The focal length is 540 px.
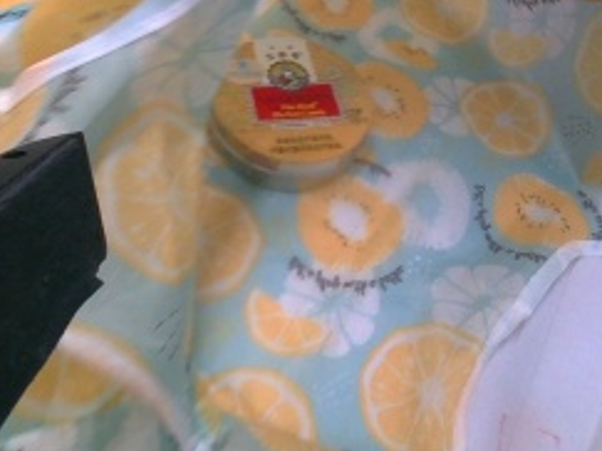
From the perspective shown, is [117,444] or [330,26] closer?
[117,444]

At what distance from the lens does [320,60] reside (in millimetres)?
242

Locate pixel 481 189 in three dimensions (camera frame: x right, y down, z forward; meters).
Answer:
(0.085, -0.017, 0.249)

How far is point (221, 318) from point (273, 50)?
0.397ft

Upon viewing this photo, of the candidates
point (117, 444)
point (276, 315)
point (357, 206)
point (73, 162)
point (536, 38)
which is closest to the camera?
point (73, 162)

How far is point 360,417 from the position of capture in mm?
192

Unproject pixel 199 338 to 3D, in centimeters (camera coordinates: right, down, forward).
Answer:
(-3.6, 4.0, 19.7)

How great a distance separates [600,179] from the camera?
0.252m

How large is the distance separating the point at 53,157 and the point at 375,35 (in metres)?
0.245

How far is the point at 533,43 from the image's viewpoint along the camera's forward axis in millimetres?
272

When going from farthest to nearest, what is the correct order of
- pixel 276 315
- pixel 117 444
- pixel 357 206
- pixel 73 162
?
1. pixel 357 206
2. pixel 276 315
3. pixel 117 444
4. pixel 73 162

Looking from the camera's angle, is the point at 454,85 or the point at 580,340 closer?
the point at 580,340

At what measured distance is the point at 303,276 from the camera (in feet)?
0.707

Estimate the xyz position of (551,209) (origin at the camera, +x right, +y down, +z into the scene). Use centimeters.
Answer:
(12.0, -0.8, 25.1)

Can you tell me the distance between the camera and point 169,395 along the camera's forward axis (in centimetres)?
17.2

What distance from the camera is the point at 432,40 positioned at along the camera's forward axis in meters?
0.293

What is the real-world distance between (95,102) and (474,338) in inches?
6.29

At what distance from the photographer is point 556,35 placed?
261 millimetres

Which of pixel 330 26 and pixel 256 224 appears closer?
pixel 256 224

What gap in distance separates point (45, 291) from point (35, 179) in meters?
0.015

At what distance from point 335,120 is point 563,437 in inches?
6.06

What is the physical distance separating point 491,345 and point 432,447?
0.046 meters

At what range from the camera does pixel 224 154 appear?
0.749 ft
